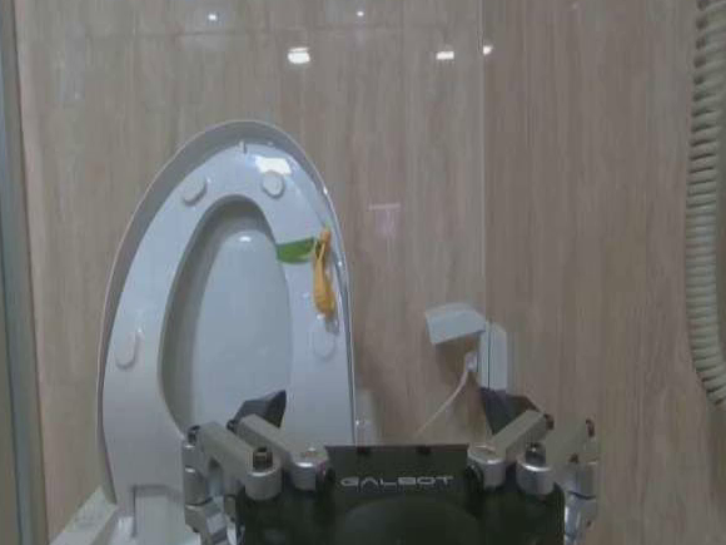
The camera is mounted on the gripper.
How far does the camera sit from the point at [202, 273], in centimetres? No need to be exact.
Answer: 67 centimetres
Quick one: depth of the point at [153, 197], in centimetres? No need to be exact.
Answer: 66 centimetres
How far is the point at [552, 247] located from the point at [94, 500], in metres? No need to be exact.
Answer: 0.82 metres
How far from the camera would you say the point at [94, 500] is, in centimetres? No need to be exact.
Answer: 68 centimetres
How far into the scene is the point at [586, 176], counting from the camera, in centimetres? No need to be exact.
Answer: 51 centimetres
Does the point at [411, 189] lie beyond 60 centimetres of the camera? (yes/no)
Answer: yes
